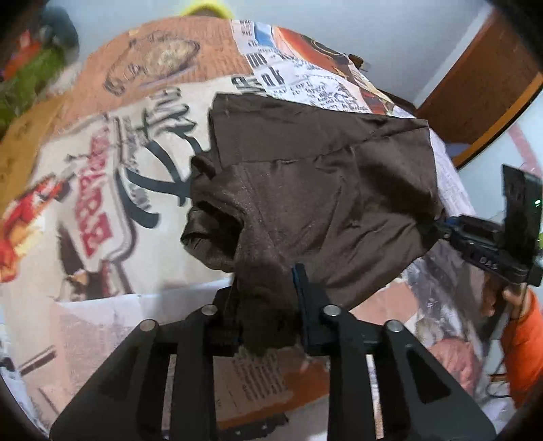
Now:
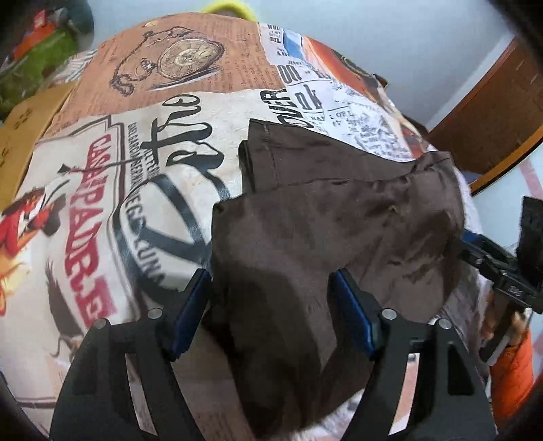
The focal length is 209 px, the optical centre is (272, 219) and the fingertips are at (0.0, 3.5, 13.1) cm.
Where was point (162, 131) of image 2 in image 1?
[151, 116]
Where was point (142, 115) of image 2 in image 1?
[133, 108]
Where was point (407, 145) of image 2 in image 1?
[366, 104]
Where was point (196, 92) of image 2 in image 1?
[177, 84]
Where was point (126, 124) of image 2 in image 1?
[120, 117]
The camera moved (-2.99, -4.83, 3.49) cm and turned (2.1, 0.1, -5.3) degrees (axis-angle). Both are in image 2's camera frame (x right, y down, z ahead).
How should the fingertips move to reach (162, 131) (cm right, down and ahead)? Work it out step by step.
Same point in image 1: (151, 116)
Lens distortion: too large to triangulate
Estimated depth ≈ 19.5 cm
Right of the camera ≈ -12.2 cm
Down from the camera ≈ -9.8 cm
Offset = (right, down, depth) - fingertips = (-12.2, -9.8, 19.5) - (0.0, 3.5, 13.1) = (-12.2, -13.3, 6.4) cm
If I closed now, would that point be between the fingertips? no
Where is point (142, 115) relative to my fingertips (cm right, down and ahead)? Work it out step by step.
Same point in image 1: (133, 108)
Lens distortion: too large to triangulate
Estimated depth ≈ 22.0 cm
Right of the camera ≈ -17.9 cm
Down from the camera ≈ -14.3 cm
Offset = (right, down, depth) - fingertips = (-17.9, -14.3, 22.0) - (0.0, 3.5, 13.1) = (-17.9, -17.8, 8.9) cm
If I closed now, would that point be between the fingertips? no
